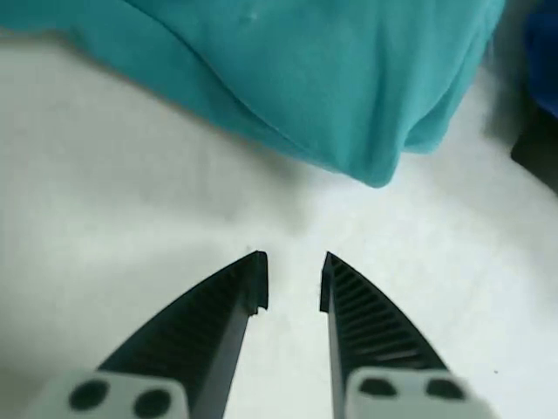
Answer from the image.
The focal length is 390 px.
Please tell me the depth of point (504, 401) as seen from the camera.
Approximately 16.5 cm.

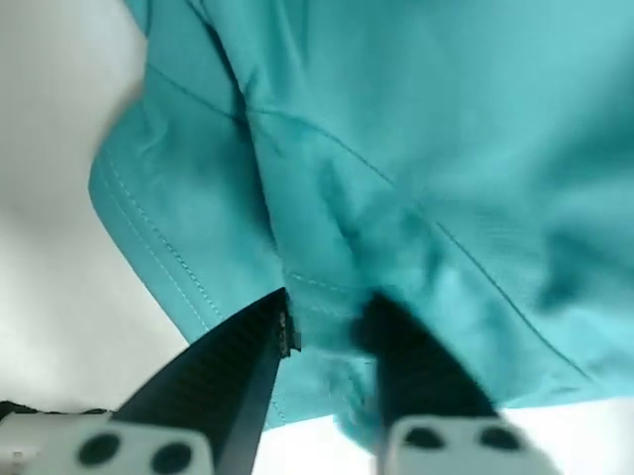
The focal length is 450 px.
Please tell me the depth of point (540, 170) as seen from the camera.
Approximately 11.5 cm.

